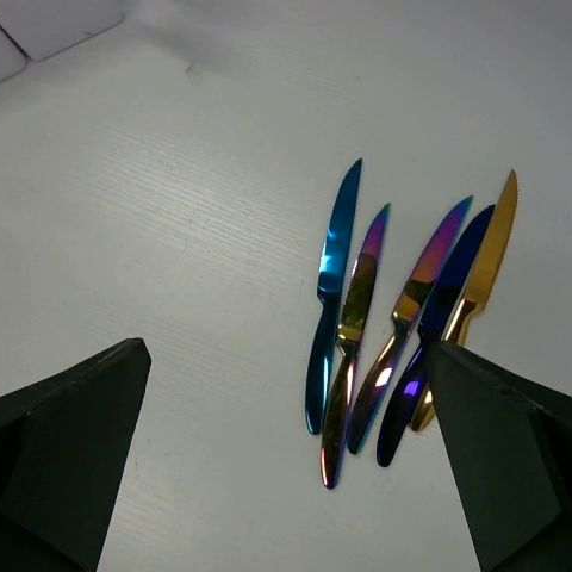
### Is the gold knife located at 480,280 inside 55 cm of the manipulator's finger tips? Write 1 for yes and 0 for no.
1

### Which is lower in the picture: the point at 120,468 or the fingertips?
the point at 120,468

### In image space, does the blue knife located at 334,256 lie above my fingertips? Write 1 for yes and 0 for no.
1

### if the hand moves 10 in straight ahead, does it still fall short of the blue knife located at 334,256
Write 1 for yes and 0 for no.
0

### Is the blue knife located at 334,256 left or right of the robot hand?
right

